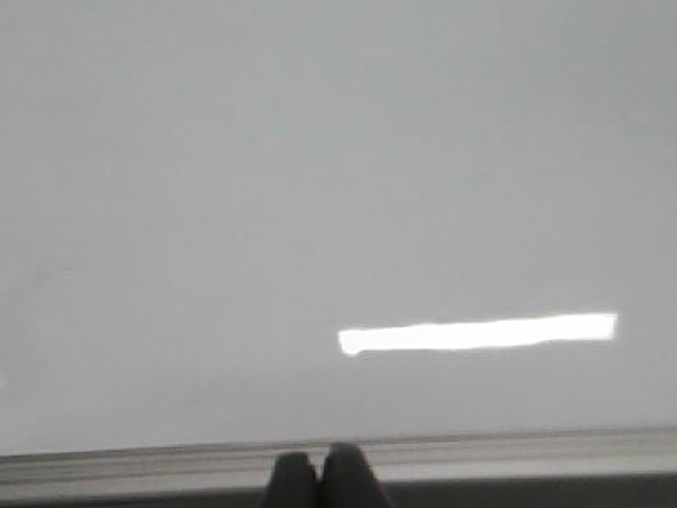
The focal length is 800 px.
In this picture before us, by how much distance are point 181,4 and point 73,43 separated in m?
0.046

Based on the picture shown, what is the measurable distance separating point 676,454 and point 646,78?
5.31 inches

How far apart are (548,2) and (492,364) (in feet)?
0.442

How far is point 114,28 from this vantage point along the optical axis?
12.66 inches

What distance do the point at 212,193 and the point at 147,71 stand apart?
55 mm

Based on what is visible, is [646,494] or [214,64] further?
[214,64]

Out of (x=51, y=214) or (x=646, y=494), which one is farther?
(x=51, y=214)

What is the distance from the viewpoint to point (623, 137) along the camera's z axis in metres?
0.299

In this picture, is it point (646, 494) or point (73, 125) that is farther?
point (73, 125)

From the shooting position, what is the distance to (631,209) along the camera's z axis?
11.69 inches

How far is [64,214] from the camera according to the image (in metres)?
0.318

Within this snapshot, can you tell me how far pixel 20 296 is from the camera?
1.042 ft

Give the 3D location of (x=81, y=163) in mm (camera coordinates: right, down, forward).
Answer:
(-102, -36, 319)

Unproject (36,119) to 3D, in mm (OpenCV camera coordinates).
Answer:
(-120, -54, 323)

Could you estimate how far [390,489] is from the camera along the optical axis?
292 mm

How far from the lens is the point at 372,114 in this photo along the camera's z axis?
1.012 feet

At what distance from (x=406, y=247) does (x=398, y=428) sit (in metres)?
0.068

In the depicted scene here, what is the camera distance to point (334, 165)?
1.012 feet

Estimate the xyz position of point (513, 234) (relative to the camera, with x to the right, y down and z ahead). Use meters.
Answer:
(0.065, -0.007, 0.300)

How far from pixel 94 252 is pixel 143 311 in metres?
0.031

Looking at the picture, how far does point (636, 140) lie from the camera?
0.298 metres
